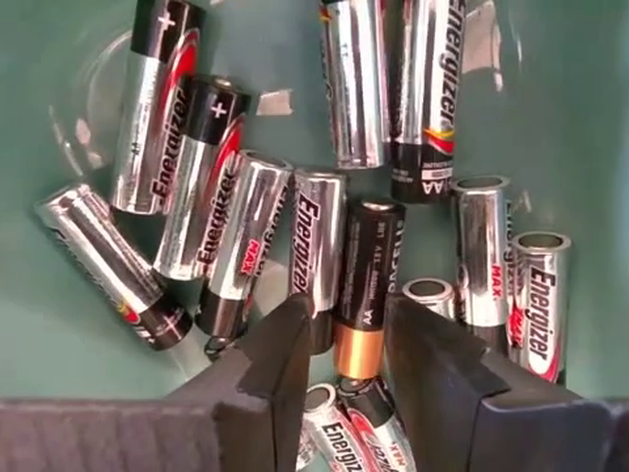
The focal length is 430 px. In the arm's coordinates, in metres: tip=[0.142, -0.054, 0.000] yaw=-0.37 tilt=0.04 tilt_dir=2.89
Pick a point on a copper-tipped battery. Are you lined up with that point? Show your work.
Copper-tipped battery: at (376, 214)
Where the gripper would land: (352, 313)
Error right in the picture ≈ 0.005 m
Error up in the picture ≈ 0.028 m
Picture right, in the arm's axes = (cos(yaw), sin(yaw)) = (cos(-0.37), sin(-0.37)) = (0.932, -0.362)
Picture up, in the arm's axes = (-sin(yaw), cos(yaw)) = (0.362, 0.932)
Move = error right · picture right + error up · picture up = 0.005 · (0.932, -0.362) + 0.028 · (0.362, 0.932) = (0.015, 0.024) m
New position = tip + move = (0.142, -0.054) + (0.015, 0.024) = (0.157, -0.030) m
Length of the move = √(0.015² + 0.024²) = 0.028 m
Lined up (within 0.02 m)? 0.028 ≥ 0.02, so no
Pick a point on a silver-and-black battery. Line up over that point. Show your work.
Silver-and-black battery: at (207, 168)
Where the gripper would land: (352, 313)
Error right in the picture ≈ -0.034 m
Error up in the picture ≈ 0.037 m
Picture right, in the arm's axes = (cos(yaw), sin(yaw)) = (cos(-0.37), sin(-0.37)) = (0.932, -0.362)
Picture up, in the arm's axes = (-sin(yaw), cos(yaw)) = (0.362, 0.932)
Move = error right · picture right + error up · picture up = -0.034 · (0.932, -0.362) + 0.037 · (0.362, 0.932) = (-0.018, 0.047) m
New position = tip + move = (0.142, -0.054) + (-0.018, 0.047) = (0.124, -0.007) m
Length of the move = √((-0.018)² + 0.047²) = 0.050 m
Already lined up (within 0.02 m)? 0.050 ≥ 0.02, so no
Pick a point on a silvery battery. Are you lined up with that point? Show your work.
Silvery battery: at (364, 83)
Where the gripper would land: (352, 313)
Error right in the picture ≈ 0.002 m
Error up in the picture ≈ 0.056 m
Picture right, in the arm's axes = (cos(yaw), sin(yaw)) = (cos(-0.37), sin(-0.37)) = (0.932, -0.362)
Picture up, in the arm's axes = (-sin(yaw), cos(yaw)) = (0.362, 0.932)
Move = error right · picture right + error up · picture up = 0.002 · (0.932, -0.362) + 0.056 · (0.362, 0.932) = (0.022, 0.051) m
New position = tip + move = (0.142, -0.054) + (0.022, 0.051) = (0.164, -0.003) m
Length of the move = √(0.022² + 0.051²) = 0.056 m
Lined up (within 0.02 m)? 0.056 ≥ 0.02, so no
